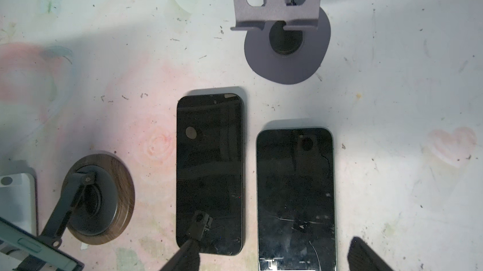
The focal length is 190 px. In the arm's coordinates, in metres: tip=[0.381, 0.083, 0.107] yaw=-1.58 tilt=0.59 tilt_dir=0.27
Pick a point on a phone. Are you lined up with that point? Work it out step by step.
Phone: at (295, 189)
Where the gripper would land: (286, 204)
Gap right in the image ≈ 0.009 m
Gap up in the image ≈ 0.013 m
Image right, in the arm's axes = (cos(yaw), sin(yaw)) = (cos(-1.58), sin(-1.58)) = (-0.009, -1.000)
Image up, in the arm's axes = (-sin(yaw), cos(yaw)) = (1.000, -0.009)
Move = gap right × image right + gap up × image up = 0.009 × (-0.009, -1.000) + 0.013 × (1.000, -0.009) = (0.013, -0.009) m
Goal = tip + move = (0.381, 0.083) + (0.013, -0.009) = (0.394, 0.074) m
Distance to move = √(0.013² + (-0.009)²) = 0.016 m
Lined up (within 0.02 m)? 0.016 < 0.02, so yes
